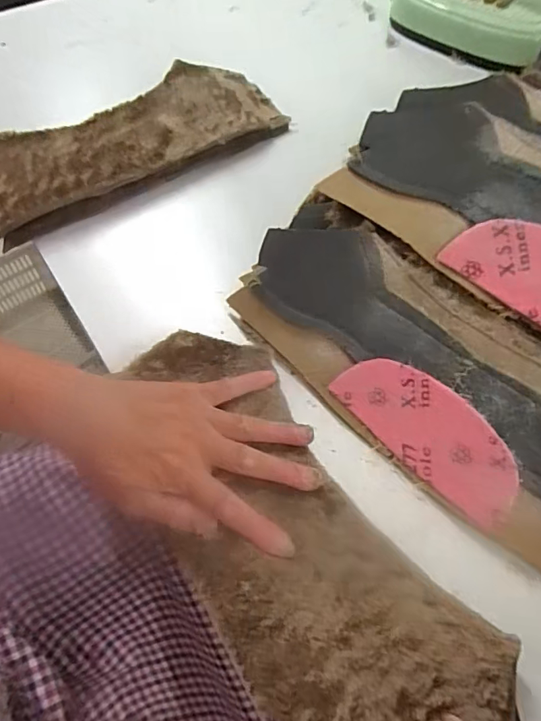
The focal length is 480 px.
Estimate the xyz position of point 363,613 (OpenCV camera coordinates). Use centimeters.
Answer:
(5.3, 14.5, 29.5)

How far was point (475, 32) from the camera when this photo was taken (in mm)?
634

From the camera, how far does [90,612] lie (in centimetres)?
40.7

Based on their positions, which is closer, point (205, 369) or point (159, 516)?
point (159, 516)

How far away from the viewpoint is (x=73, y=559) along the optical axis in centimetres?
38.8

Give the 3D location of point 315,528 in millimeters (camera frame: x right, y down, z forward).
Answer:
(28, 106, 318)

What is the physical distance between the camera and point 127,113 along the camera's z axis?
0.506m

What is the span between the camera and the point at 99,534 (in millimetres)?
395

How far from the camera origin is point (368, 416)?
1.192ft

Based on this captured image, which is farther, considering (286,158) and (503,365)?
(286,158)

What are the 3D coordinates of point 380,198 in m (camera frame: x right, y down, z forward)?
(0.083, -0.124, 0.367)

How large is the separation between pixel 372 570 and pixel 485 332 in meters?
0.170

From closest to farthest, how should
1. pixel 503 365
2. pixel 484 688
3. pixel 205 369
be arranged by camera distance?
pixel 484 688
pixel 503 365
pixel 205 369

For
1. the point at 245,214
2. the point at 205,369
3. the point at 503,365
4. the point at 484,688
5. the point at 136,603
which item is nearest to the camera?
the point at 484,688

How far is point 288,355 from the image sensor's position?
0.391 meters

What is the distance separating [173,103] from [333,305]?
329 millimetres

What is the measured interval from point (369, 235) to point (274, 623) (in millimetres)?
269

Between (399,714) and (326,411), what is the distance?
0.182m

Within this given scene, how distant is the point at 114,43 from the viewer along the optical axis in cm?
71.6

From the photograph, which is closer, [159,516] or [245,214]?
[159,516]

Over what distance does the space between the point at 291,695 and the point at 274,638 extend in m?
0.027

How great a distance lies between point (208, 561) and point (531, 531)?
0.664ft

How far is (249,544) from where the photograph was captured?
1.016ft
